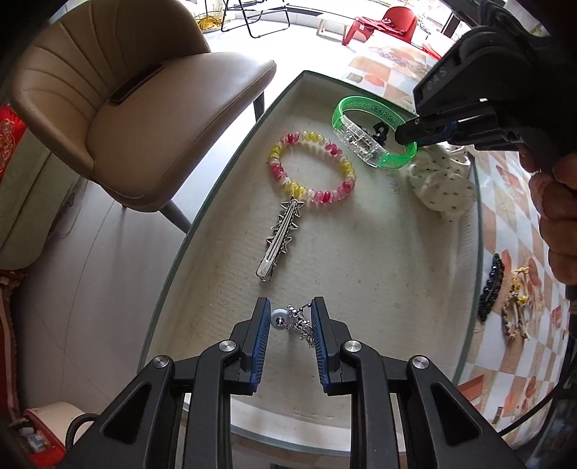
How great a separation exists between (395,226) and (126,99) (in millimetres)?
633

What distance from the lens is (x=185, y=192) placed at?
771mm

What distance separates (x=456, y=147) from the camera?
0.502 ft

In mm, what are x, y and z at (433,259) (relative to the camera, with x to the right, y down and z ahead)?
(125, 11, 165)

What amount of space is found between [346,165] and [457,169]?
10.2 cm

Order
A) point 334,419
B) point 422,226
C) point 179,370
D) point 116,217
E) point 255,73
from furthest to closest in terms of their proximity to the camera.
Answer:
1. point 116,217
2. point 255,73
3. point 422,226
4. point 334,419
5. point 179,370

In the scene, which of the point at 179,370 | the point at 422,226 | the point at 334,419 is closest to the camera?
the point at 179,370

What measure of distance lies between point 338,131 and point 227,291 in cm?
14.6

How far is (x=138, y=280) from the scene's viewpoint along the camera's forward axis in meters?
0.673

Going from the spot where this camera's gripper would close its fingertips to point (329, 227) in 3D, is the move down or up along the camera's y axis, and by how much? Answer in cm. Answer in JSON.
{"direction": "up", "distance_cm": 4.9}

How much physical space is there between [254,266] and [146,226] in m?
0.785

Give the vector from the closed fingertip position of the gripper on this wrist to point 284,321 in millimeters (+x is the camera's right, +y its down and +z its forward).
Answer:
(-4, 11, 1)

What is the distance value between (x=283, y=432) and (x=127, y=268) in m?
0.840

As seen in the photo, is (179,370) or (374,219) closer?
(179,370)

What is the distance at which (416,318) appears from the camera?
15.1 cm

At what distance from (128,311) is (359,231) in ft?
2.799

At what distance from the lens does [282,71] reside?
1.016 meters

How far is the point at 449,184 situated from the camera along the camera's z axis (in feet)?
0.481

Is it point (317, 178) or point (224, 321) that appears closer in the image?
point (224, 321)

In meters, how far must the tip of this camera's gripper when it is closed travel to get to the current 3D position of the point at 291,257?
0.036

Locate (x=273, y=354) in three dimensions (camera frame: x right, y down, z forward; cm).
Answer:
(-1.1, 7.3, 13.7)

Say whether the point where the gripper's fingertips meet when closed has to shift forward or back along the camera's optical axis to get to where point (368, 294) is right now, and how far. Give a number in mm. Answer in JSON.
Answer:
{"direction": "forward", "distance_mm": 21}

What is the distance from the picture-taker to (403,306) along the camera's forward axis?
152 millimetres

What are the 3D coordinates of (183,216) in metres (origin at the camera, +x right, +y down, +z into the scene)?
(-0.250, -0.070, 0.472)

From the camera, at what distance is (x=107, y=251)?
0.680m

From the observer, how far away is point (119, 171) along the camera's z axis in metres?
0.300

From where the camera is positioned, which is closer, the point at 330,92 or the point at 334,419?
the point at 334,419
